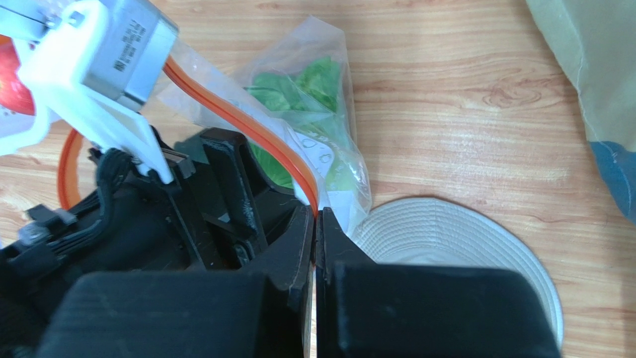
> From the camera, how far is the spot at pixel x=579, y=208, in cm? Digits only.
29.2
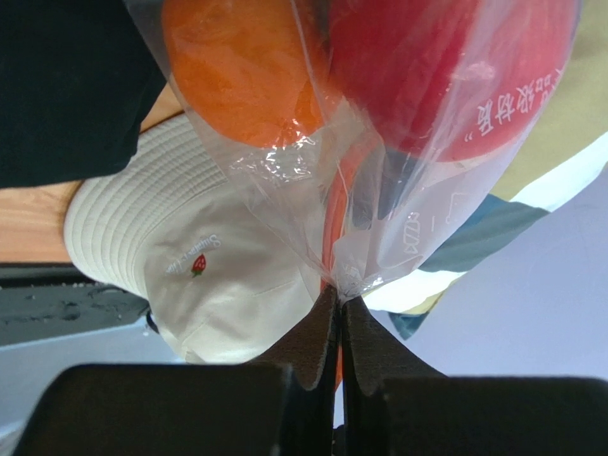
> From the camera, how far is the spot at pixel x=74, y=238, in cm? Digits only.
34.9
